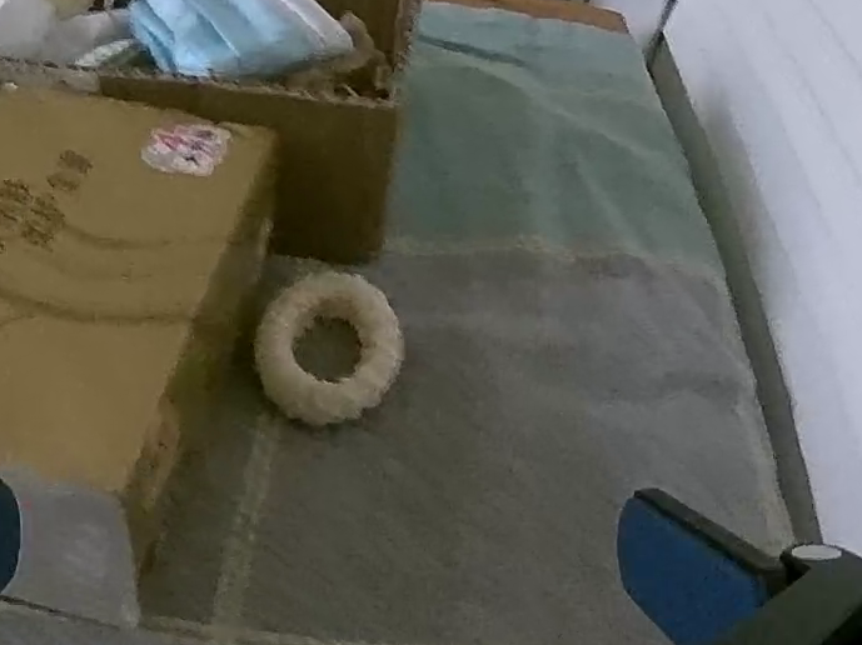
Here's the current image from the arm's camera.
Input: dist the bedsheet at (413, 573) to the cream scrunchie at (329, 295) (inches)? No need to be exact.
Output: 3 inches or so.
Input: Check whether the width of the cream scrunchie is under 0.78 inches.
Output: No.
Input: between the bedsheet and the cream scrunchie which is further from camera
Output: My answer is the cream scrunchie.
